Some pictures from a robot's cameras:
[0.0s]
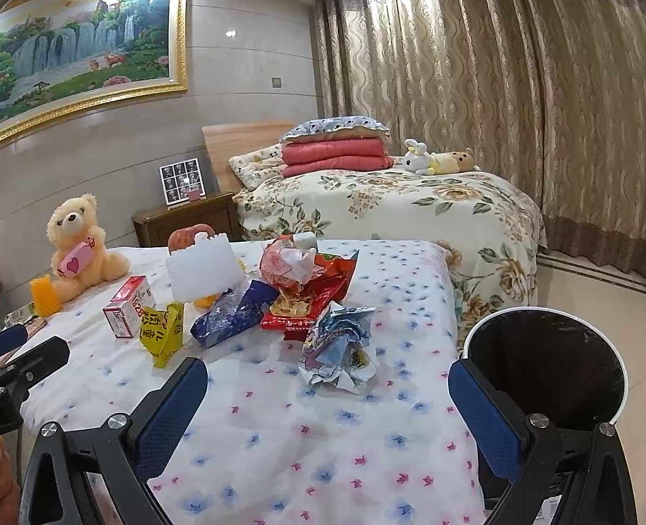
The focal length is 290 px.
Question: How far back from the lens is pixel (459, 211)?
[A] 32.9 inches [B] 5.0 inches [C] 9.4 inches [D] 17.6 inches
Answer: [A]

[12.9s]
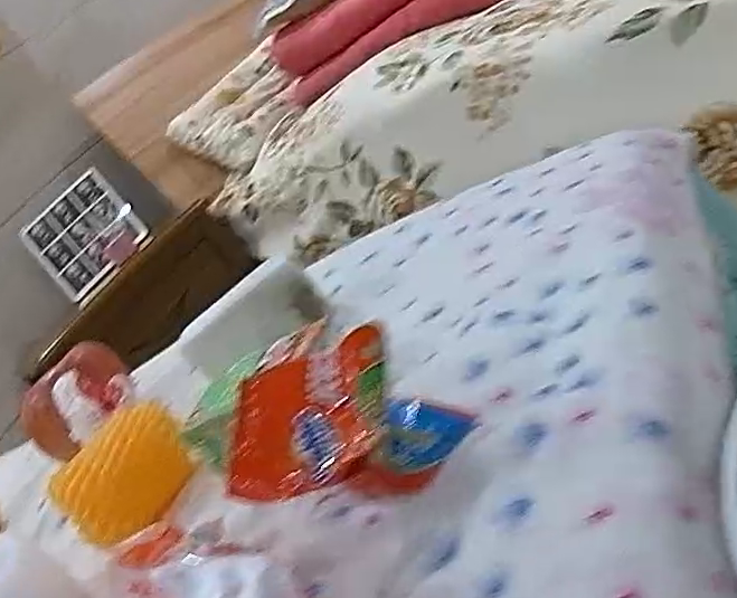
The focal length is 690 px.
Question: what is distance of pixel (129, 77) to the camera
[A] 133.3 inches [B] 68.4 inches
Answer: [B]

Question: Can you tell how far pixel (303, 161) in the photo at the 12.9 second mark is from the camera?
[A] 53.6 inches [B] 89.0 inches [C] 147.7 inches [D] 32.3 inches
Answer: [A]

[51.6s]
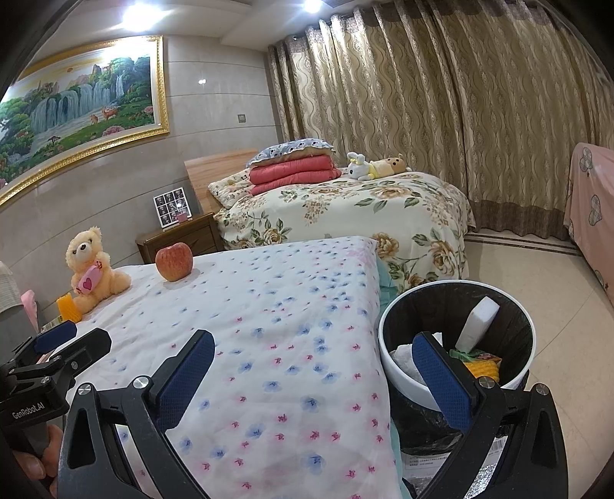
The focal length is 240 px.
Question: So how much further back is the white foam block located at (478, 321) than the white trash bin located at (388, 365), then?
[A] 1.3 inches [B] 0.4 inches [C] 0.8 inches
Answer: [A]

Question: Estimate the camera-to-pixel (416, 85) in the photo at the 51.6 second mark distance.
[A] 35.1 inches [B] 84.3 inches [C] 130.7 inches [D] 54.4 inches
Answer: [D]

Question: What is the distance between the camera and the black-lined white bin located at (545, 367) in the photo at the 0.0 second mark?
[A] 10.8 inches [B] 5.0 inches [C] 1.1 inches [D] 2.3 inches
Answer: [A]

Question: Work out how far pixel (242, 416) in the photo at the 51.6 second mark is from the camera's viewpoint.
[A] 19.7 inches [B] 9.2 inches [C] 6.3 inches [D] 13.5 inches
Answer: [C]

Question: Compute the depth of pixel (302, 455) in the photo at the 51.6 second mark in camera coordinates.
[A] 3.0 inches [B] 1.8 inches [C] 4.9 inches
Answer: [C]

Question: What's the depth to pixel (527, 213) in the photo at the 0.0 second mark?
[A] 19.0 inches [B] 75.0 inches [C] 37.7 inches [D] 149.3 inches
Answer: [C]

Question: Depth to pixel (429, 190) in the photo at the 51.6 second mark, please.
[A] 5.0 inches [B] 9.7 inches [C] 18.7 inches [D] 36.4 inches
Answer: [D]

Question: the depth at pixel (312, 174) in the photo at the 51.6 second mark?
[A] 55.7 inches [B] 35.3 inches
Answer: [A]

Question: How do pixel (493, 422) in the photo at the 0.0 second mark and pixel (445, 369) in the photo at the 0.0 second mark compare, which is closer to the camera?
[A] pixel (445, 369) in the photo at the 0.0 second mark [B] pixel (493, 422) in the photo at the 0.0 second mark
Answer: [B]

